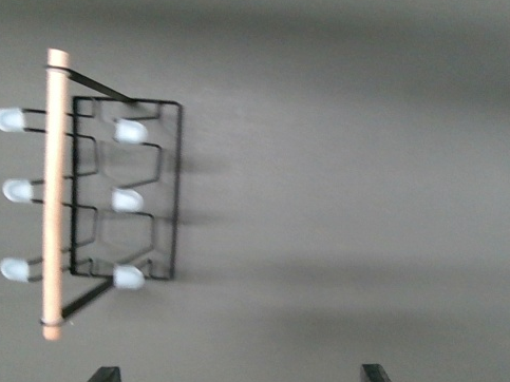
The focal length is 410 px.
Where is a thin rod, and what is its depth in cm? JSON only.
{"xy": [55, 191], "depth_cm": 35.3}
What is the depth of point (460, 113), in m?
0.508
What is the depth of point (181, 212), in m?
0.528
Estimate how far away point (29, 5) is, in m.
0.492
